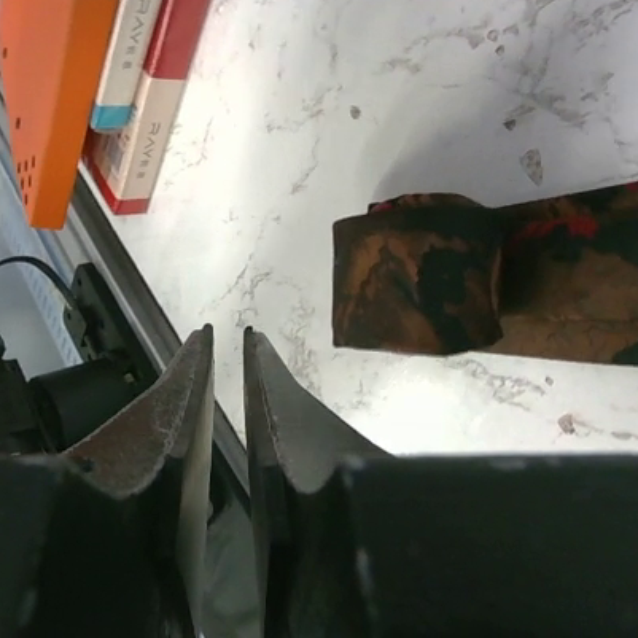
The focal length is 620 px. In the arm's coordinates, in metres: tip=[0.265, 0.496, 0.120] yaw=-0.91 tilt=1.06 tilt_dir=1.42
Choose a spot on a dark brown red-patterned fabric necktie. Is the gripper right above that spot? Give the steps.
Dark brown red-patterned fabric necktie: at (626, 272)
Where the gripper would land: (375, 305)
Offset right in the picture ~ 0.053 m
Offset up in the picture ~ 0.013 m
Picture right, in the arm's axes = (cos(yaw), sin(yaw)) = (cos(-0.91), sin(-0.91)) = (0.614, -0.790)
Picture up, in the arm's axes = (-sin(yaw), cos(yaw)) = (0.790, 0.614)
Move = offset right * picture right + offset up * picture up = 0.053 * (0.614, -0.790) + 0.013 * (0.790, 0.614) = (0.043, -0.034) m
Target = tip + move = (0.265, 0.496) + (0.043, -0.034) = (0.308, 0.462) m
Length of the move = sqrt(0.043**2 + (-0.034)**2) = 0.055 m
Lined up (within 0.02 m)? 0.055 >= 0.02, so no
